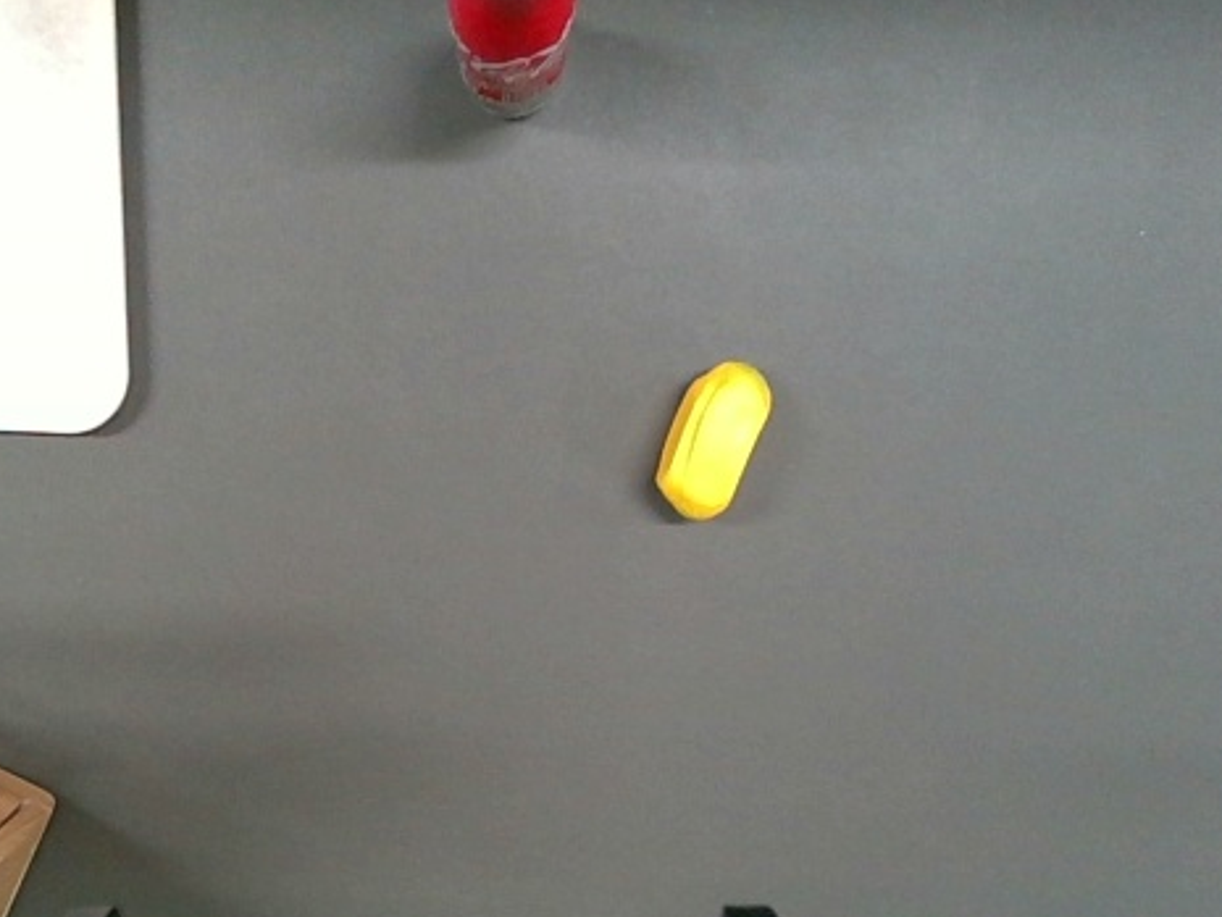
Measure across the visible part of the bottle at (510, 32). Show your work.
Real size ≈ 4.5 cm
Opposite edges: (453, 32), (568, 32)
Apparent size = 568 - 453 = 115 px
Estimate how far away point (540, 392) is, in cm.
54.3
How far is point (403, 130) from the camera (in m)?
0.514
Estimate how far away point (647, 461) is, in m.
0.551
